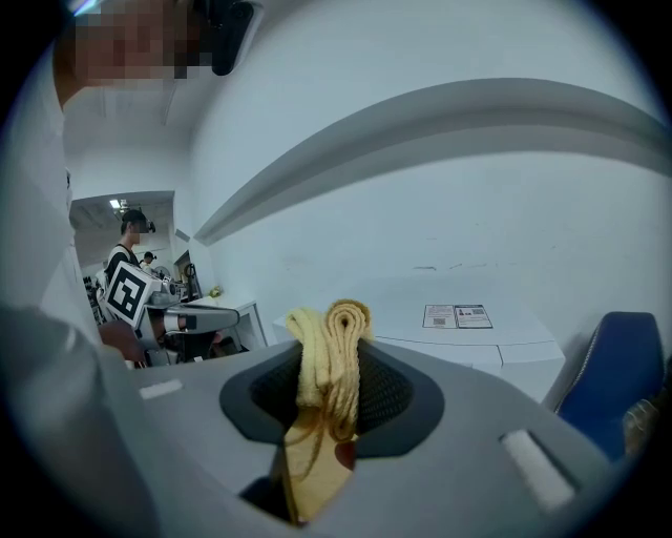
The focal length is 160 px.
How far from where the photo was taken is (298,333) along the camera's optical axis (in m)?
0.096

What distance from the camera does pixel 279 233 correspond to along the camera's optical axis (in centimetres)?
86.8

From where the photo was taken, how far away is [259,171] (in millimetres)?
626

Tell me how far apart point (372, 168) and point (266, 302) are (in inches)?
42.22

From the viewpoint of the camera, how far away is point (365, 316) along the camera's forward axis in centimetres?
10.2

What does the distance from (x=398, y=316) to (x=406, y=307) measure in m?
0.039

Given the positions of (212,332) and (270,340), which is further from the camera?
(270,340)

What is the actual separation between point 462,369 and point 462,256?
50.5cm

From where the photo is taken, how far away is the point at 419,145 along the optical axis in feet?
1.380

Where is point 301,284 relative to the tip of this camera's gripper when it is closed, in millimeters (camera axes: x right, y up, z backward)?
(-174, -55, -735)

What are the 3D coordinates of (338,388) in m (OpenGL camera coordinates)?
(0.002, -0.075, -0.082)

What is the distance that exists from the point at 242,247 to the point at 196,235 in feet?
3.318

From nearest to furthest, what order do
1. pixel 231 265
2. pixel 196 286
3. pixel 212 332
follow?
pixel 212 332 → pixel 231 265 → pixel 196 286

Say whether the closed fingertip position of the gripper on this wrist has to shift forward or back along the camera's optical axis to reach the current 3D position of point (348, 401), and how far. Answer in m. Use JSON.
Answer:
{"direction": "back", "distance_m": 0.024}

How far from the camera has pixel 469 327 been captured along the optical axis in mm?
159

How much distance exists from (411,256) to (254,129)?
0.930 metres

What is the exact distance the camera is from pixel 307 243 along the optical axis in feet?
2.516

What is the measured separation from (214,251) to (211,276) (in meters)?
0.411

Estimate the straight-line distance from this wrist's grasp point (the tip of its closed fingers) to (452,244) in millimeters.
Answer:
513

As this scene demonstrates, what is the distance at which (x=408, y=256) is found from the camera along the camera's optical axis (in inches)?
20.44

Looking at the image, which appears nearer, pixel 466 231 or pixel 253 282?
pixel 466 231

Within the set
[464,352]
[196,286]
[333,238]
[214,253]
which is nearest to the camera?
[464,352]

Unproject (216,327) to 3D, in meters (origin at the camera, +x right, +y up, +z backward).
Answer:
(-0.175, -0.093, -0.193)

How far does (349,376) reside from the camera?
0.085 metres

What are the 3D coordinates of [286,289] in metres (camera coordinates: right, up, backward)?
(-0.298, -0.153, -0.930)

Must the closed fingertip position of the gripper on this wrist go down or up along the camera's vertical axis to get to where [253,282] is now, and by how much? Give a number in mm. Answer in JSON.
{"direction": "down", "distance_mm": 86}
